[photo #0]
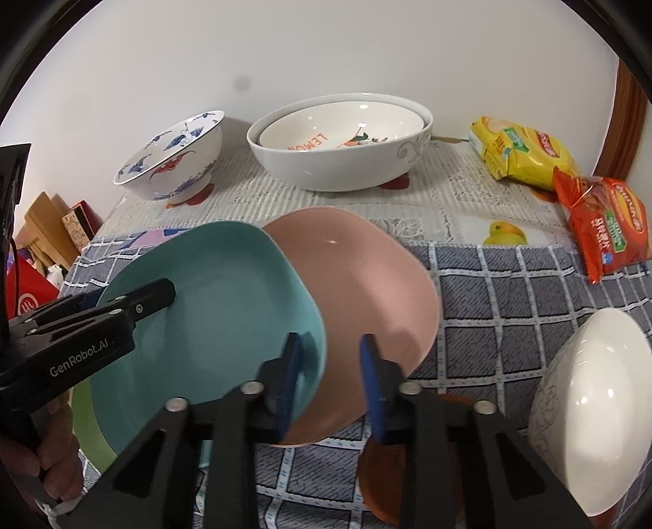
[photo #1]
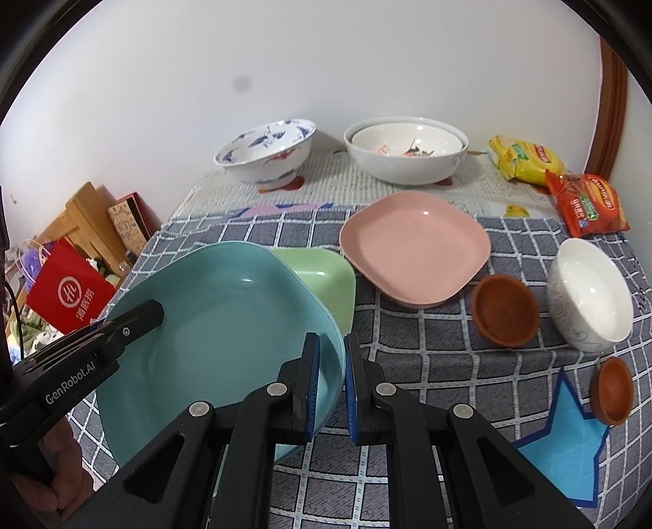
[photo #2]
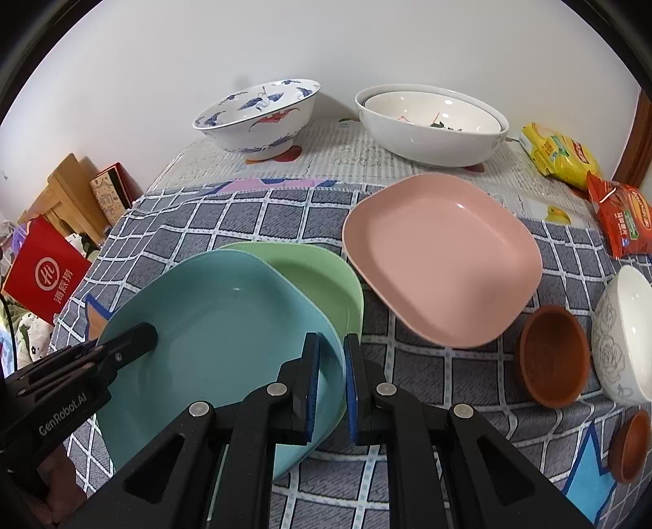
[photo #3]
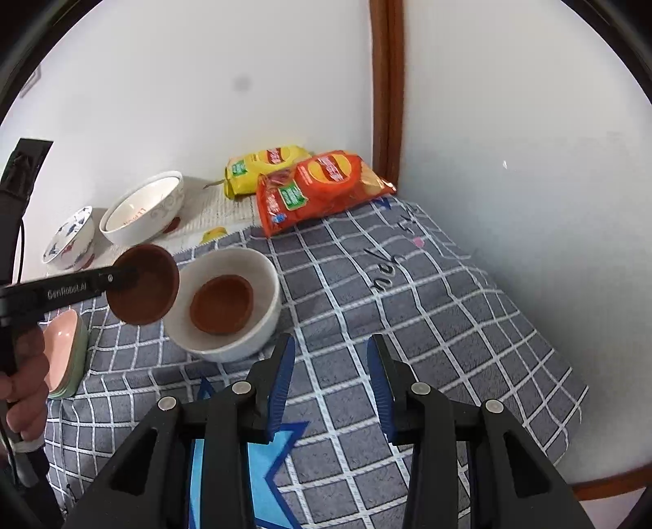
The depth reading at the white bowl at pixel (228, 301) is twenty-four centimetres.
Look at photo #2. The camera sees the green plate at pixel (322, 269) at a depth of seventeen centimetres.
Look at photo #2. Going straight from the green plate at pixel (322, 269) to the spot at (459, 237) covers twelve centimetres.
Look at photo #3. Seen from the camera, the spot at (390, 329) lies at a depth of twenty-five centimetres.
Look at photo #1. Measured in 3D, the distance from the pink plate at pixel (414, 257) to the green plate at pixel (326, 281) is ten centimetres.
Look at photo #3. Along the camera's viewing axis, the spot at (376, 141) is fifty-four centimetres out.
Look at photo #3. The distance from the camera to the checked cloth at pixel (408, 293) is twenty-six centimetres.
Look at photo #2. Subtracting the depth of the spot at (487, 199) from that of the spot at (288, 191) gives five centimetres.
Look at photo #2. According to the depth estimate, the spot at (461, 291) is seventeen centimetres from the camera.
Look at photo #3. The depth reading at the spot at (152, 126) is thirty-five centimetres.
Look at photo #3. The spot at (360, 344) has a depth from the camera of twenty-four centimetres.
